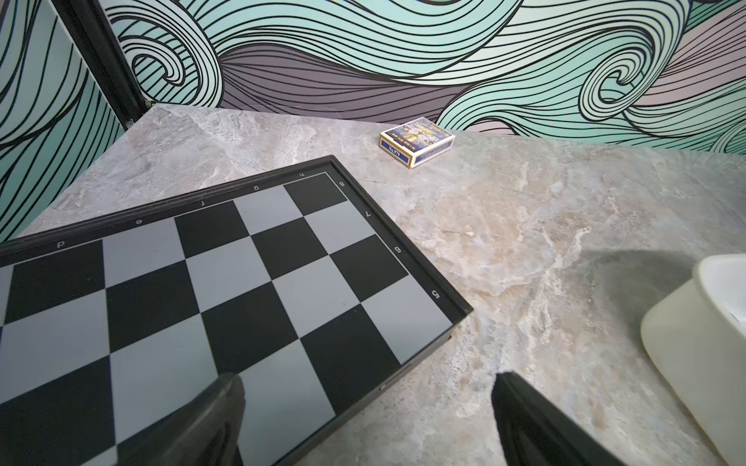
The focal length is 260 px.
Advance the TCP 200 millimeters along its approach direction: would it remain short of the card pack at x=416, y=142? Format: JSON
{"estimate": true}
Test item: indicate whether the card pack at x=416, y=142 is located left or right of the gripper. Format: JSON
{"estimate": "right"}
